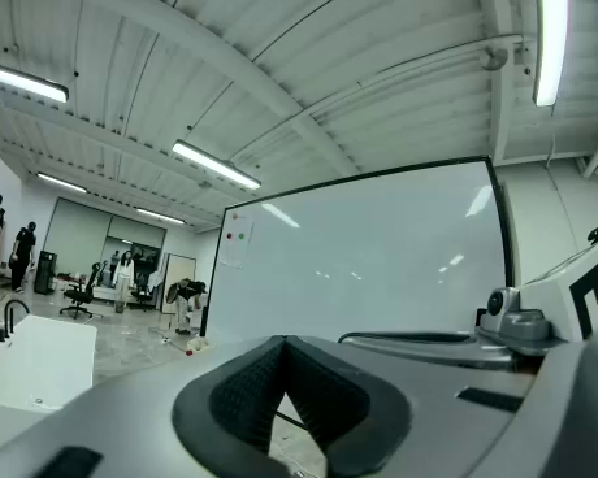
**What distance separates the spot at (181, 73) from the camera? Roughly is fine.**
1.3 m

**Depth to the spot at (151, 298), please. Roughly is fine.**
4.8 m

**Going by depth from the camera, is the spot at (167, 142) the nearer one relative to the spot at (365, 87)? (Y/N)**
N

**Does the spot at (126, 91) appear deeper in the image than the spot at (117, 240)? (Y/N)**
N

**depth from camera for the spot at (148, 263)
Roughly is fine.**
4.6 m

